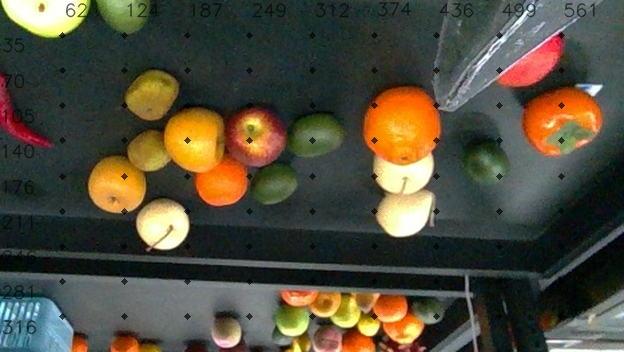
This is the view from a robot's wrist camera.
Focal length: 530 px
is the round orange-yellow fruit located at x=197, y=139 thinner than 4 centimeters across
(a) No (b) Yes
a
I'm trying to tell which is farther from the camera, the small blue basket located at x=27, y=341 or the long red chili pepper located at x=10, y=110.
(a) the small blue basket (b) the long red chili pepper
a
